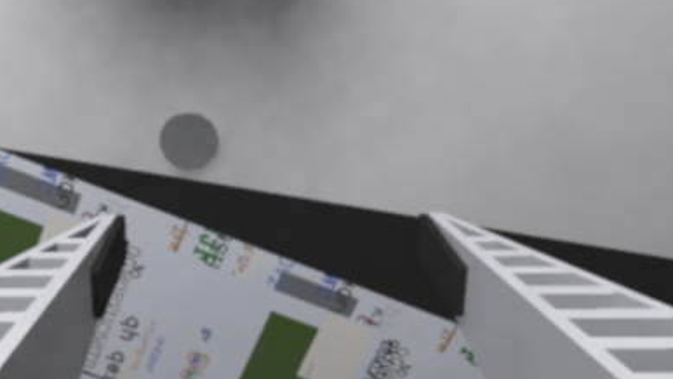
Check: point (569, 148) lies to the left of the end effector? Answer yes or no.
no
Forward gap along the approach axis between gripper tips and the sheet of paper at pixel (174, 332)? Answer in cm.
For the fingertips to be even with the sheet of paper, the arm must advance 10 cm.
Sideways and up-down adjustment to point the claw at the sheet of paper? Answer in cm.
To center the sheet of paper on the tool axis, the gripper moves 4 cm to the left and 9 cm down.
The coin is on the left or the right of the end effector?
The lateral correction needed for the coin is to the left.
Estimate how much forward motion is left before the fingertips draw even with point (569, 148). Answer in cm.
The gripper's remaining advance to be level with point (569, 148) is 9 cm.
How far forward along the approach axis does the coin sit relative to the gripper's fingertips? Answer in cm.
Measured along the approach axis, the fingertips are short of the coin by 9 cm.
